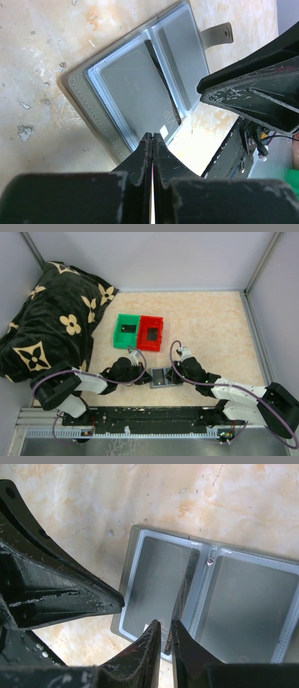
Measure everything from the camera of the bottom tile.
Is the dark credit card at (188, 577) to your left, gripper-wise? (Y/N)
N
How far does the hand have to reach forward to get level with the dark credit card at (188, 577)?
4 cm more.
